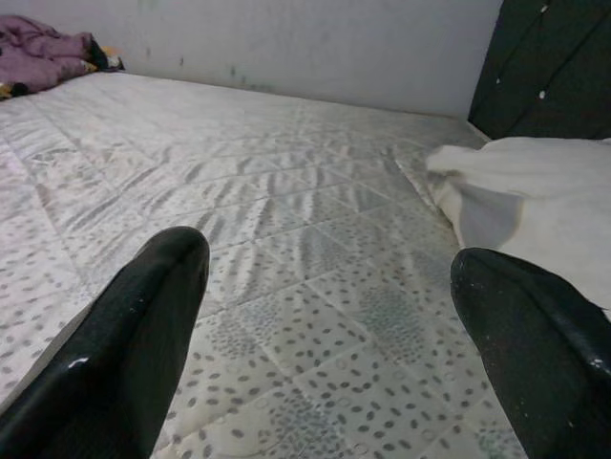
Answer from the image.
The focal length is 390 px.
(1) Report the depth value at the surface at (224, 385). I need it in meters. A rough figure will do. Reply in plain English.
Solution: It's about 0.31 metres away.
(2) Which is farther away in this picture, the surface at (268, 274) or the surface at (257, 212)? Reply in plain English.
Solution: The surface at (257, 212), I'd say.
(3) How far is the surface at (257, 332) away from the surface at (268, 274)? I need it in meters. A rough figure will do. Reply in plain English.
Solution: Looks like 0.09 metres.
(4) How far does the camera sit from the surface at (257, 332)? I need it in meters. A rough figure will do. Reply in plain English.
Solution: Around 0.36 metres.
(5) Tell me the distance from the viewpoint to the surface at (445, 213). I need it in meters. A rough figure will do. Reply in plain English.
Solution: Estimated at 0.61 metres.
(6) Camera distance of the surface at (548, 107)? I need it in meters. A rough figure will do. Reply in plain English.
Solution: 0.90 metres or so.
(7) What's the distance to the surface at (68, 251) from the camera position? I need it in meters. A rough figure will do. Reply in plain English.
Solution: Roughly 0.43 metres.
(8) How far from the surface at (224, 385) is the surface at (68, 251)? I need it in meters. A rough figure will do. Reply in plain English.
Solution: About 0.26 metres, straight-line.
